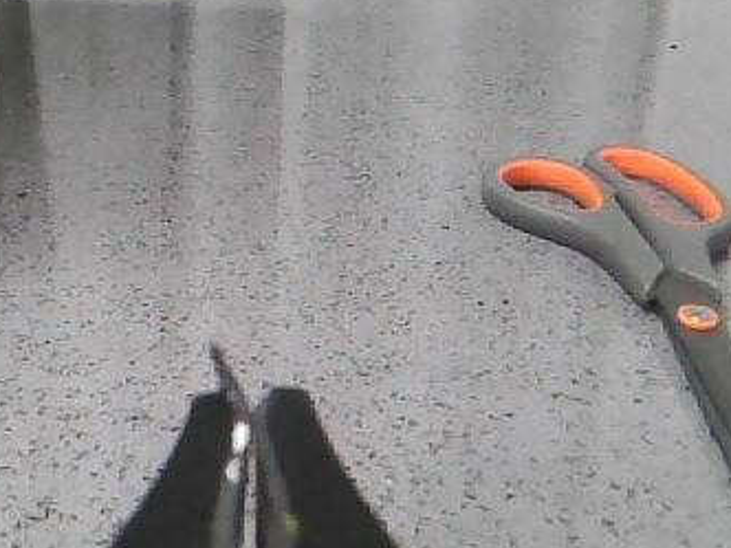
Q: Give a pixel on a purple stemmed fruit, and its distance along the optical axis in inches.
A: not visible
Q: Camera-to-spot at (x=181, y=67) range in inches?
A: 19.6
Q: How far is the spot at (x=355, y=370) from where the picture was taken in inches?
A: 11.4
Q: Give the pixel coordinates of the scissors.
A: (x=663, y=269)
